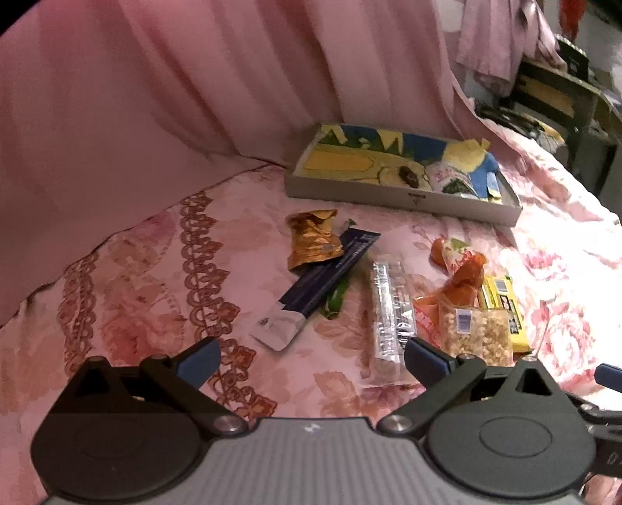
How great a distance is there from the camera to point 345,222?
1.160 feet

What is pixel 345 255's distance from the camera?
29.5cm

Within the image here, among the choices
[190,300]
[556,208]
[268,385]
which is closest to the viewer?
[268,385]

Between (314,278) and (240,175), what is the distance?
0.254 meters

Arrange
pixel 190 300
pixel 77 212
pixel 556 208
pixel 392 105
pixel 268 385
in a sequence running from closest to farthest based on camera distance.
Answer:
pixel 268 385
pixel 190 300
pixel 77 212
pixel 556 208
pixel 392 105

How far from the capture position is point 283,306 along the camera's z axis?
0.265m

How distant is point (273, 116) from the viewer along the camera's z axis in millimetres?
481

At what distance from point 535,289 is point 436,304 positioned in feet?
0.512

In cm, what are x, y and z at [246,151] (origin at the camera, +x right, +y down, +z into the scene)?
(-12.4, -21.7, 48.8)

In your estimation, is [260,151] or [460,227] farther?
[260,151]

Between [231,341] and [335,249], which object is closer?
[231,341]

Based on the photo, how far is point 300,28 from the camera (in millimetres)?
386

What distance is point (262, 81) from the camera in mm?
425

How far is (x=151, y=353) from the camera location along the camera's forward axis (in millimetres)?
231

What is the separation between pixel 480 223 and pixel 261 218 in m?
0.309

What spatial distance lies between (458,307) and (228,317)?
0.211 metres

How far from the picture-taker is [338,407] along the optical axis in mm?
209

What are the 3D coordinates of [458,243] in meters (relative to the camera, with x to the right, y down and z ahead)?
(0.153, -0.027, 0.278)

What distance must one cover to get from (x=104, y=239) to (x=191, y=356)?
1.057ft

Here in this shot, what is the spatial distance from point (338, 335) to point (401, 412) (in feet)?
0.632

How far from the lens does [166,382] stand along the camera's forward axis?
2.94 inches

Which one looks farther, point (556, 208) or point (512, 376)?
point (556, 208)

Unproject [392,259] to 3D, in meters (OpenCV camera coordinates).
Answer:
(0.081, -0.010, 0.288)
